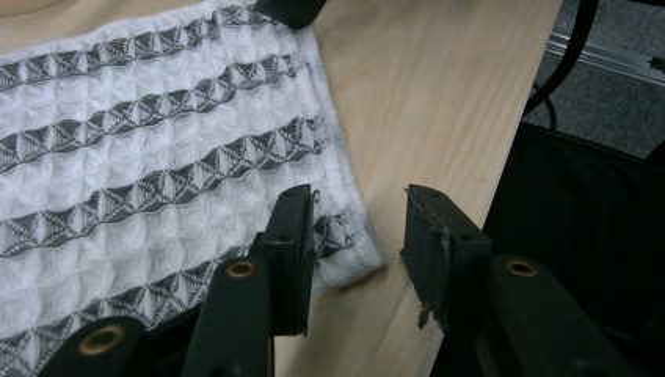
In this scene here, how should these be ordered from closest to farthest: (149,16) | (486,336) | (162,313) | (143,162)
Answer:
(486,336)
(162,313)
(143,162)
(149,16)

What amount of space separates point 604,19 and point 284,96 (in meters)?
1.371

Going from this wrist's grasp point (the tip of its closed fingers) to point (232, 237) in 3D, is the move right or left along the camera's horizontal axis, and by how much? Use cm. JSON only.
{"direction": "left", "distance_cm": 4.0}

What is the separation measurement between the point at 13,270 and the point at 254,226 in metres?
0.072

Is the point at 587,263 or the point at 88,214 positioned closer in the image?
the point at 88,214

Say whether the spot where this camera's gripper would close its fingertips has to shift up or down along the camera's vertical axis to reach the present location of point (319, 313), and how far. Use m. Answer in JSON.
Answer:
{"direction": "down", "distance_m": 0.030}

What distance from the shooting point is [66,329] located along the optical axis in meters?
0.094

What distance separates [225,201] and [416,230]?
6.2 centimetres

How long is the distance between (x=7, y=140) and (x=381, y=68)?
0.143 m

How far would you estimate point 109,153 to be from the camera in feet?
0.390

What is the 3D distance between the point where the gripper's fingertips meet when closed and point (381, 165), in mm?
20

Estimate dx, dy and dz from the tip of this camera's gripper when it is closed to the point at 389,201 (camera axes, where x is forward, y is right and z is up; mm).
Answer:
(4, 10, 3)

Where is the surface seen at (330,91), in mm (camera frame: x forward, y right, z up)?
(137, -1, 39)

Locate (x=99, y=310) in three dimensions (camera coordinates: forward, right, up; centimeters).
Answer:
(9.6, -6.6, -3.5)

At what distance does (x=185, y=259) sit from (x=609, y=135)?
1.165 meters

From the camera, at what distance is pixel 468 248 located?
0.067 metres

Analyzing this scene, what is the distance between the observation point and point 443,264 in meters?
0.070

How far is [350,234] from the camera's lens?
0.104 m

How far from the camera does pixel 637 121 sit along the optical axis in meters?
0.946

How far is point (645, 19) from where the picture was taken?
105.7cm

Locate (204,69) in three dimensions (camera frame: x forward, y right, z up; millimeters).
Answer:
(136, -51, 48)

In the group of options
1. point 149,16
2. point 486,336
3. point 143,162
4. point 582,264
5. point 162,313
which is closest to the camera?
point 486,336

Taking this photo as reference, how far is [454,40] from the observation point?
0.490 feet

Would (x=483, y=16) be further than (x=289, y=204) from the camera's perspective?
Yes

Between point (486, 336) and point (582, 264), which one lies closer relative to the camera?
point (486, 336)

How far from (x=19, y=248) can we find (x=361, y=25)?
151 millimetres

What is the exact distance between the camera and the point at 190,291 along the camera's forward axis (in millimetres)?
99
